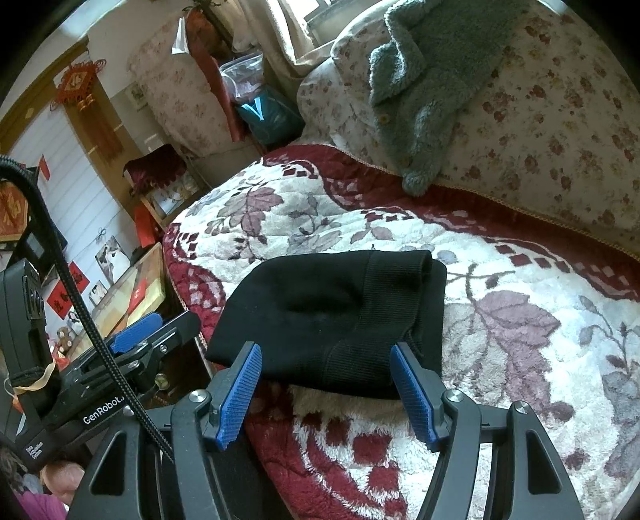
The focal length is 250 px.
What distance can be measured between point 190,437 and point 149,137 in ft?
6.484

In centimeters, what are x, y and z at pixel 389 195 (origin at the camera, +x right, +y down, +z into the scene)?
(14.0, -18.5, 48.1)

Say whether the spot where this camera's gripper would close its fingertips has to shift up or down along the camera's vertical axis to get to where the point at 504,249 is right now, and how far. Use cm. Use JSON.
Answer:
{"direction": "up", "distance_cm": 8.2}

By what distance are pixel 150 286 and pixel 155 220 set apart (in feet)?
2.878

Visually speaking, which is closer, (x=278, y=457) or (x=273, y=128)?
(x=278, y=457)

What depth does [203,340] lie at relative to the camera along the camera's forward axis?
39.6cm

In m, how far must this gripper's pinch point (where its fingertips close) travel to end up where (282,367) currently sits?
0.078

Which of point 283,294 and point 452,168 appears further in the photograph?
point 452,168

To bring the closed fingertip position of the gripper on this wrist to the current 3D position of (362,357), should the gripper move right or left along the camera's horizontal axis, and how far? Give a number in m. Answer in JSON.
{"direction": "right", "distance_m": 0.027}

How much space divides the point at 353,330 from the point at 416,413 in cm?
11.6

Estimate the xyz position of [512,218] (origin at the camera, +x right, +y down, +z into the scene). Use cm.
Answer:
(30.7, -10.7, 30.0)

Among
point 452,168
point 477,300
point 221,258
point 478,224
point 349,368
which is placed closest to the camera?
point 349,368

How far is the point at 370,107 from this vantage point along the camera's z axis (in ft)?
1.605

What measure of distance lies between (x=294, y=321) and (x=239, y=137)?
93.5 cm

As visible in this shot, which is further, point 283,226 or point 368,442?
point 283,226

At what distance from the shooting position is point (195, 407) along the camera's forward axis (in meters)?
0.068

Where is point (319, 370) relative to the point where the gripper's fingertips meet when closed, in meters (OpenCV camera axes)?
(-0.003, 0.027, 0.045)

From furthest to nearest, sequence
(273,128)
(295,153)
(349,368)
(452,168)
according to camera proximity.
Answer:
1. (273,128)
2. (295,153)
3. (452,168)
4. (349,368)

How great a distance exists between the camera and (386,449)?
0.160 metres

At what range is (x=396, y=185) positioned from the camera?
47.9 centimetres

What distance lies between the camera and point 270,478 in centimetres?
19.0

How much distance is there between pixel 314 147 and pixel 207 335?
1.760 feet

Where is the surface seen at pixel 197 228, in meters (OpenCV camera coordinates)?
(-0.290, -0.130, 0.512)

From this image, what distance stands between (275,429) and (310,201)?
0.441 metres

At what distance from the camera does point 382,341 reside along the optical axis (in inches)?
6.49

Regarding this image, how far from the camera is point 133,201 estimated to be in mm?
1313

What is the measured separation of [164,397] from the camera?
673mm
